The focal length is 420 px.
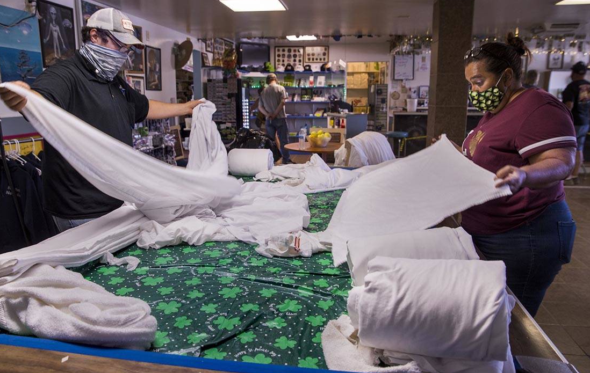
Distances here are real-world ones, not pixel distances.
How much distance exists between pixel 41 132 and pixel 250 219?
1134 mm

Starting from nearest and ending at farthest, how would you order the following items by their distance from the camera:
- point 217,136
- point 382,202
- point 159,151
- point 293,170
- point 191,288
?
point 191,288
point 382,202
point 217,136
point 293,170
point 159,151

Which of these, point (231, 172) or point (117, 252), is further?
point (231, 172)

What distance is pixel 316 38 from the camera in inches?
378

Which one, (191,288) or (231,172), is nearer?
(191,288)

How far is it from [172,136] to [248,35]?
10.2 feet

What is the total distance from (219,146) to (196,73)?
5.06 meters

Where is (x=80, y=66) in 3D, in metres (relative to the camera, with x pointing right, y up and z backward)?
(-1.17, 0.66, -2.27)

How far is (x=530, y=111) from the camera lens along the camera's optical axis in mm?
1538

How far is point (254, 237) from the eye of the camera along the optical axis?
2.21 meters

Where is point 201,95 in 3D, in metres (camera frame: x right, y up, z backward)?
(-1.76, 1.71, -7.89)

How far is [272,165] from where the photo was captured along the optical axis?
4195mm

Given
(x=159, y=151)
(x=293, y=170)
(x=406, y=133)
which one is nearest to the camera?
(x=293, y=170)

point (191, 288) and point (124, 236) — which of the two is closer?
point (191, 288)

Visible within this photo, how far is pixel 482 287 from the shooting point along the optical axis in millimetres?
1042

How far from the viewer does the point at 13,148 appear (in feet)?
10.8

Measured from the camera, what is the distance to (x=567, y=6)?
5548mm

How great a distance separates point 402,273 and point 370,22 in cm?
615

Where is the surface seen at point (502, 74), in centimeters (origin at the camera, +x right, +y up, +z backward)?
(82, 44, -169)

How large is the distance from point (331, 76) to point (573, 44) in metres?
4.98

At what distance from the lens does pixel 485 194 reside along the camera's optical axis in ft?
4.91

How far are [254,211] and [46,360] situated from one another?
1.50 metres

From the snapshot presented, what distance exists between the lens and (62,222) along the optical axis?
231 centimetres
